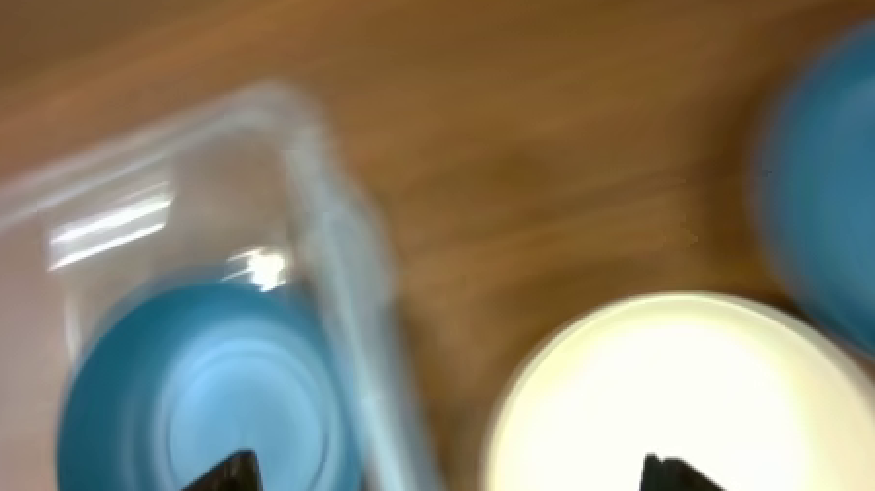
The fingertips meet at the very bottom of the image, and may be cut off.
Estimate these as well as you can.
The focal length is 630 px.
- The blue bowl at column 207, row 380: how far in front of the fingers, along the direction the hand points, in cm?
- The blue bowl at column 207, row 380: 25.4 cm.
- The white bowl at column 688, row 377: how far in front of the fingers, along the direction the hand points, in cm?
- The white bowl at column 688, row 377: 22.7 cm.
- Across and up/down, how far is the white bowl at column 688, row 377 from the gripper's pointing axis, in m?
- Shift 0.125 m right and 0.145 m down.
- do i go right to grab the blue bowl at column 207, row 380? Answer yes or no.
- no
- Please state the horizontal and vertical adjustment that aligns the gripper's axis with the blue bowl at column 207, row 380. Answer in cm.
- It's 16.6 cm left and 16.9 cm down in the gripper's frame.
